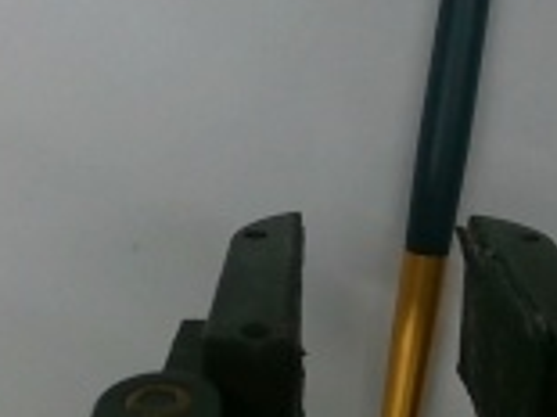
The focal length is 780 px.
how far is pixel (127, 181) from pixel (519, 55) in real life
A rough figure will do.
7 cm

is pixel (440, 307) further away than 20 cm from cam
Yes or no?
No

Estimate how far pixel (353, 364) lies from pixel (156, 314) in the physical scene. A rough figure will do.
4 cm

What's the range from the camera to pixel (519, 55)? A rough figure will do.
12 cm

Pixel (156, 314) — depth? A rough figure will do.
14 cm

